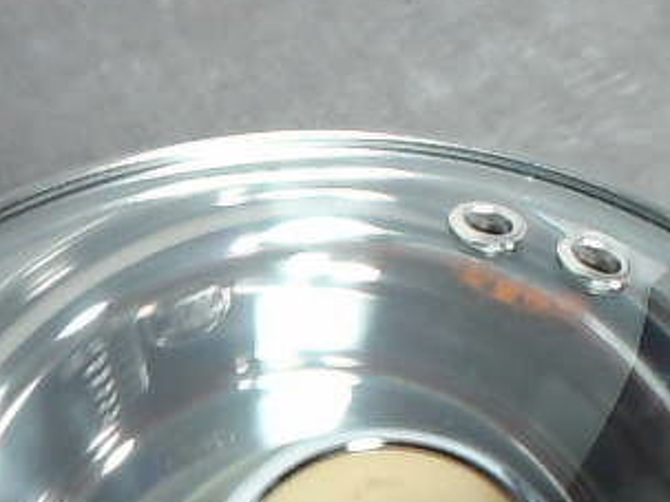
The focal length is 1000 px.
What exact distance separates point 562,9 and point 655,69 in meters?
0.06

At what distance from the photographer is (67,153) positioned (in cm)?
47.2

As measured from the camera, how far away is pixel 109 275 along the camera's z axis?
19.9cm

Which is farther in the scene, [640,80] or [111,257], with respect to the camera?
[640,80]

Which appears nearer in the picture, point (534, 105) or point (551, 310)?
point (551, 310)

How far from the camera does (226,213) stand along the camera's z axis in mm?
209

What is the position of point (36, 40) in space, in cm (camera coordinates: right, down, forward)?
(-14.4, -10.1, 50.9)

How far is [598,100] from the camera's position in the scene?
518 millimetres

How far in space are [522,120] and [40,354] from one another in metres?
0.36

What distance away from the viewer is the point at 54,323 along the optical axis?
0.637 ft

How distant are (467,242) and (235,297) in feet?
0.16

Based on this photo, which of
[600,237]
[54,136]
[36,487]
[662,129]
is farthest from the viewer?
[662,129]

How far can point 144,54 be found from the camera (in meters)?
0.51

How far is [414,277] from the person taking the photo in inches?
8.14

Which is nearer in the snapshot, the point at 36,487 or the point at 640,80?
the point at 36,487

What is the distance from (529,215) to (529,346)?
0.03m

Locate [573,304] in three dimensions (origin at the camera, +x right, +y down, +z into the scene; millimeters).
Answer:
(49, 11, 203)

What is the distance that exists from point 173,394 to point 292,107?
315 millimetres

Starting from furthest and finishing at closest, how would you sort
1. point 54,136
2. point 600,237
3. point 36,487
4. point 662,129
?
point 662,129 > point 54,136 > point 600,237 > point 36,487

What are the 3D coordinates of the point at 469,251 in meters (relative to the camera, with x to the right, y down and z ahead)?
(0.028, 0.000, 0.206)

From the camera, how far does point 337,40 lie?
526mm

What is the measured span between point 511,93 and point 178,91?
0.17 meters

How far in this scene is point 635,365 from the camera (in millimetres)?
200
